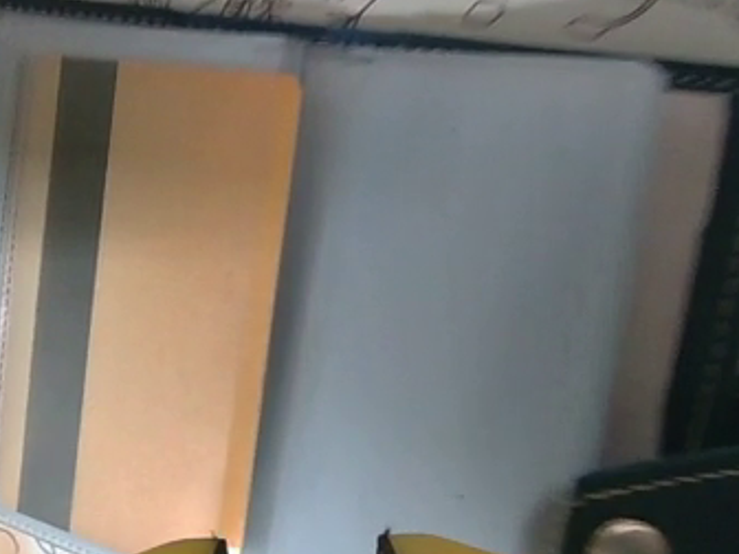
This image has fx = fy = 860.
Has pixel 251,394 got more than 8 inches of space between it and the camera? Nope.
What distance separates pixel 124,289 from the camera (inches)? 5.8 inches.
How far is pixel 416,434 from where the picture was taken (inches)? 5.1 inches.
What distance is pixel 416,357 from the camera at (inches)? 5.1 inches.
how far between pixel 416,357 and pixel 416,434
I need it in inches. 0.5 inches.
